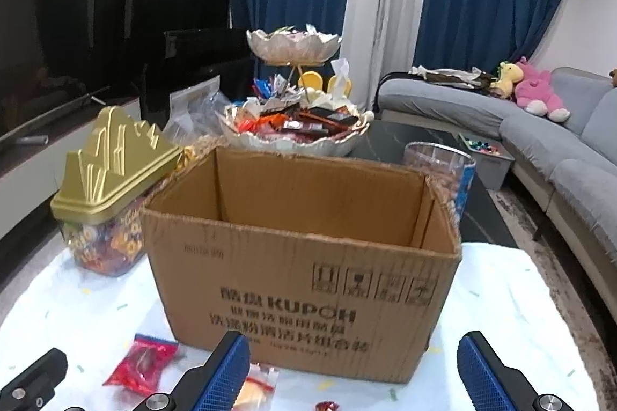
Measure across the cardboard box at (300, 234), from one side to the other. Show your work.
Physical size: about 20.3 cm
Edge pixels: (280, 366), (313, 157)
Size in the image = sqrt((313 - 280)^2 + (366 - 157)^2) = 212 px
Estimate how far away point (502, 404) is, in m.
0.075
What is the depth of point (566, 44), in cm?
206.0
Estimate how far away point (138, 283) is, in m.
0.344
